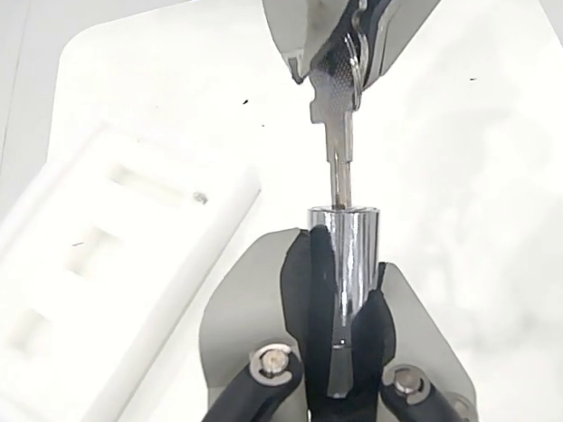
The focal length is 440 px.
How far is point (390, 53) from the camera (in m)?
0.098
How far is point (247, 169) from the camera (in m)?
0.427
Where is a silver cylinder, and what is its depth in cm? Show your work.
Position in the image: (354, 229)
Edge pixels: (343, 209), (343, 396)
Size in the image = 396 - 209 = 187 px
Physical size: about 4.6 cm
Distance = focal length * physical size / size in the image = 440 * 4.6 / 187 = 10.8 cm
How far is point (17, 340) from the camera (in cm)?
37.9
